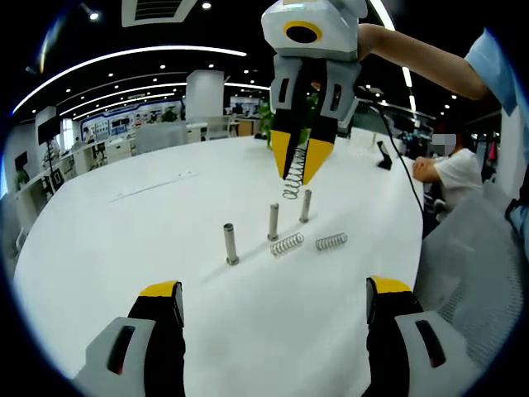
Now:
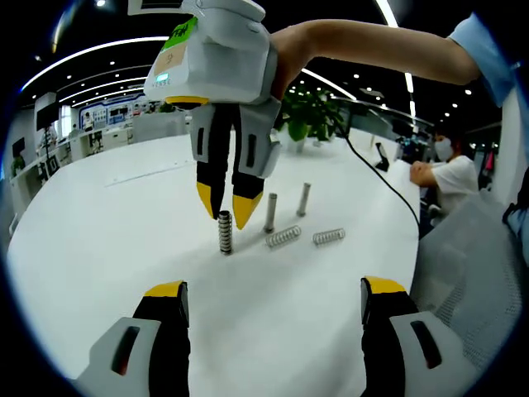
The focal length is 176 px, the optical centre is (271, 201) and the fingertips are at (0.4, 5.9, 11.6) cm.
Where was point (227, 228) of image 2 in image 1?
[232, 238]
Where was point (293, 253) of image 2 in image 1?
[297, 259]
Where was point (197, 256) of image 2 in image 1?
[204, 267]
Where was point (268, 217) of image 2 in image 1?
[271, 225]
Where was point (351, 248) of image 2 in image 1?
[354, 252]
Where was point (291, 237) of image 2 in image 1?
[295, 244]
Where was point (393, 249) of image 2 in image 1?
[396, 251]
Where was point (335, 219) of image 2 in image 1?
[337, 223]
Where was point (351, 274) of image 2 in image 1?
[354, 278]
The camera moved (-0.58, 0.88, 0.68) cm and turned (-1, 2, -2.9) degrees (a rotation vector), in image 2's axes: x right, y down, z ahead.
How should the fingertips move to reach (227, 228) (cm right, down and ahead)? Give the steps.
Same point in image 1: (232, 238)
Lens distortion: small
Without the rotation = (232, 238) rotated by (1, -2, 2.9) degrees = (224, 233)
Shift in y = 233 − 228 = 5 px, too small to triangulate
Depth by eye ≈ 19.1 cm
Right of the camera ≈ -4.9 cm
Down from the camera ≈ 3.1 cm
Offset = (right, down, depth) − fingertips = (-4.9, 3.1, 19.1) − (0.4, 5.9, 11.6) = (-5.3, -2.8, 7.5) cm
Between the fingers? no
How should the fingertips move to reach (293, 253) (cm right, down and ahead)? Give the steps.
Same point in image 1: (297, 259)
Lens distortion: small
Without the rotation = (297, 259) rotated by (1, -2, 2.9) degrees = (288, 256)
Shift in x = 288 − 293 = -5 px, too small to triangulate
Depth by eye ≈ 22.6 cm
Right of the camera ≈ 3.0 cm
Down from the camera ≈ 7.0 cm
Offset = (right, down, depth) − fingertips = (3.0, 7.0, 22.6) − (0.4, 5.9, 11.6) = (2.6, 1.1, 11.0) cm
Between the fingers? no
